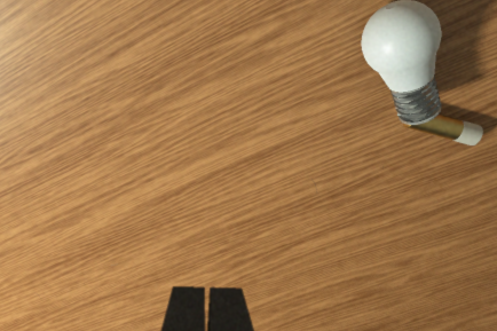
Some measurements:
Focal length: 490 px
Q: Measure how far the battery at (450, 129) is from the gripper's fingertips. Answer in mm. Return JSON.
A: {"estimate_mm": 287}
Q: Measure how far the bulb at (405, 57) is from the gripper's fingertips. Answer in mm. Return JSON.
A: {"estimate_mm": 224}
